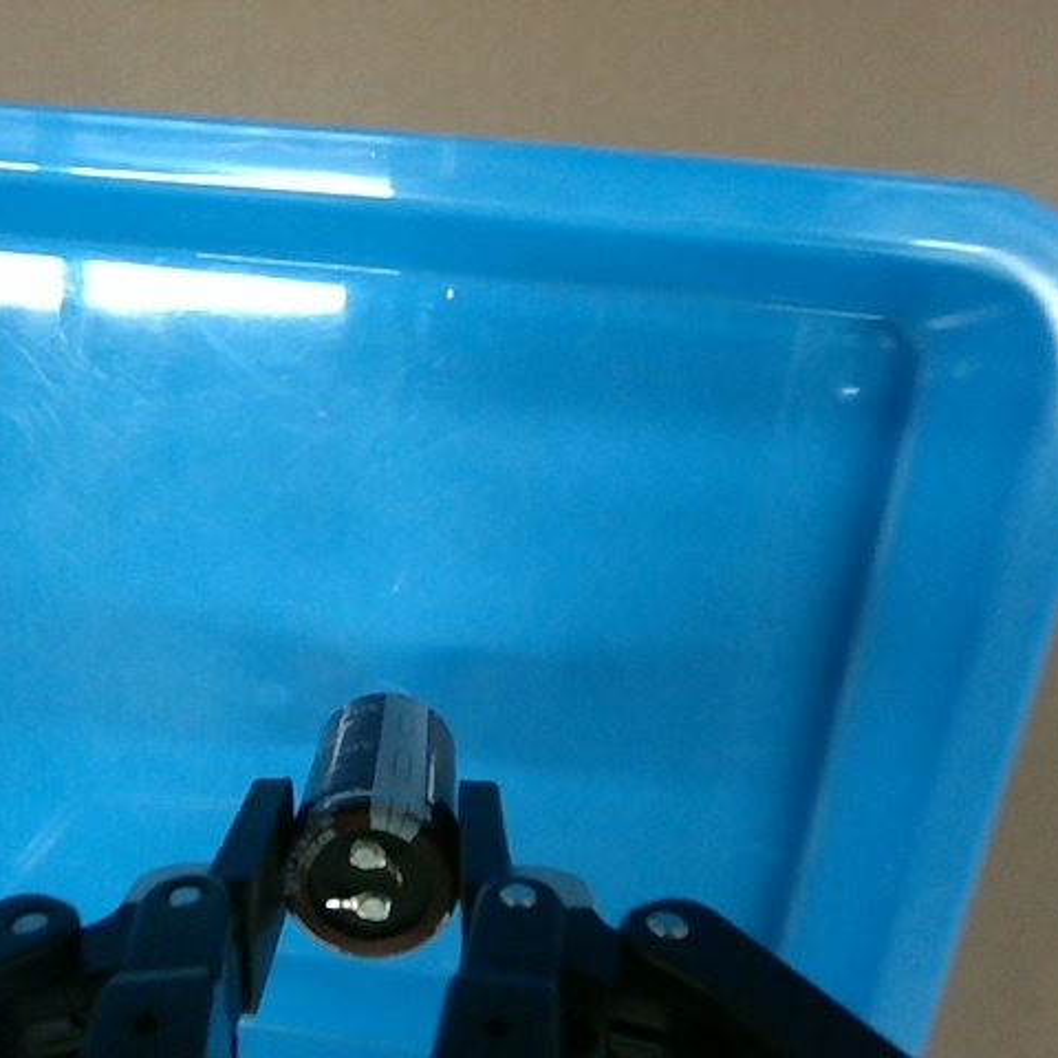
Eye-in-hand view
object width the small dark cylindrical capacitor (inches) = 1
distance camera to the blue tray (inches) = 8
distance from the small dark cylindrical capacitor located at 371,871 to the blue tray located at 146,439 (inches) = 5
the small dark cylindrical capacitor length (inches) = 2
